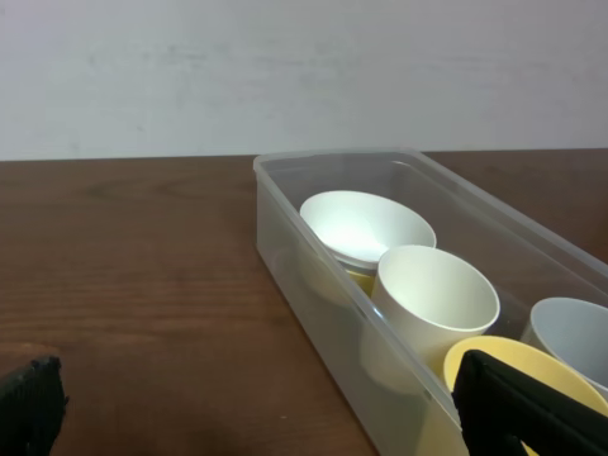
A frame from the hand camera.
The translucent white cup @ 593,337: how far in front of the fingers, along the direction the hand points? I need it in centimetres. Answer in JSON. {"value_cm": 12.8}
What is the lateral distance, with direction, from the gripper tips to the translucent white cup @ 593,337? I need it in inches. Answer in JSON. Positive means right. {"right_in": 8.4}
